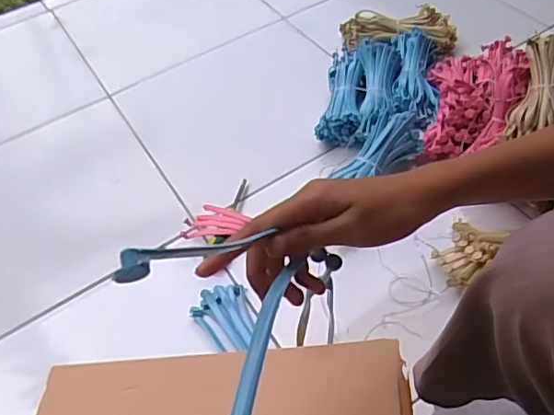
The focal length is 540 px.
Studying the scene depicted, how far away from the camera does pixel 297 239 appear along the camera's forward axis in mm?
318

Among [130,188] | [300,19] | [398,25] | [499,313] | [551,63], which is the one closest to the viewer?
[499,313]

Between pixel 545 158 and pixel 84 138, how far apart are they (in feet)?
3.989

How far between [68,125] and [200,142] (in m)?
0.321

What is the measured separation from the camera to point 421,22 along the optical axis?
3.204 ft

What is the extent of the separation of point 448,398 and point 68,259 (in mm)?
1380

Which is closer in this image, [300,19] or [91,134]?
[300,19]

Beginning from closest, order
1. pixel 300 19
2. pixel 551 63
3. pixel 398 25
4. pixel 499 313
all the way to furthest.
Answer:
pixel 499 313 → pixel 551 63 → pixel 398 25 → pixel 300 19

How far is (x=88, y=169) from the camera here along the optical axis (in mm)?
1474

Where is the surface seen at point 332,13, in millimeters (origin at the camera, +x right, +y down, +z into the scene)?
(125, -434, 1179)

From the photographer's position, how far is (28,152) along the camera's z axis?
1.392 metres

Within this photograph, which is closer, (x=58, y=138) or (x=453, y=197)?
(x=453, y=197)

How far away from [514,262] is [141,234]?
146.9 cm

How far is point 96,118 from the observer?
1.301 m

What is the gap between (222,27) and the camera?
1418 millimetres

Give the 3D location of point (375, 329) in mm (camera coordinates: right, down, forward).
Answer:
(130, 158, 695)

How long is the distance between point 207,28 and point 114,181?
476mm

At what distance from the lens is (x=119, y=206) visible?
5.219 feet

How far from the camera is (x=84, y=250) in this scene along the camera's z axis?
1.651 metres

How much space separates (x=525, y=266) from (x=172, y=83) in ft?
3.106

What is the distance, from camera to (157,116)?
1.184 metres

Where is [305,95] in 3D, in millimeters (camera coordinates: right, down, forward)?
(64, -248, 1182)
